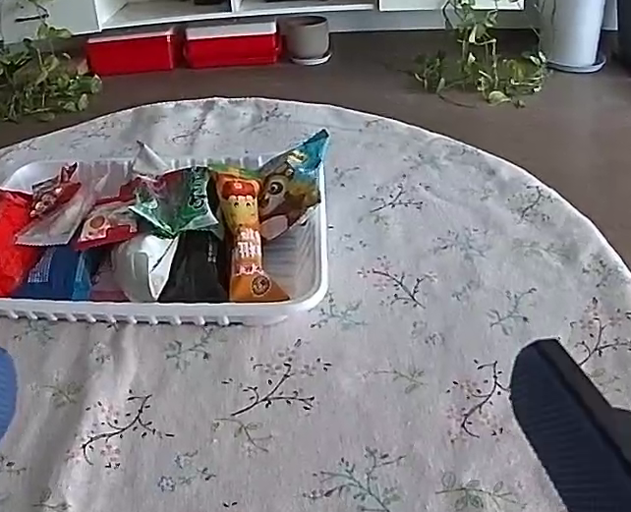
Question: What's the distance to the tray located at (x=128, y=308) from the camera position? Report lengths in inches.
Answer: 13.8 in

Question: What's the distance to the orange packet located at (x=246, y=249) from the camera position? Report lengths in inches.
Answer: 15.2 in

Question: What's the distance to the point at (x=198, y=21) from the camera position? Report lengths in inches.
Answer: 77.0 in

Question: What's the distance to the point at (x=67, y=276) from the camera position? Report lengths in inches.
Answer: 15.0 in

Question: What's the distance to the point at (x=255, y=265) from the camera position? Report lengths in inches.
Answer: 15.1 in

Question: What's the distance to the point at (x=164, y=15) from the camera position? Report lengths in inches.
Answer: 78.4 in

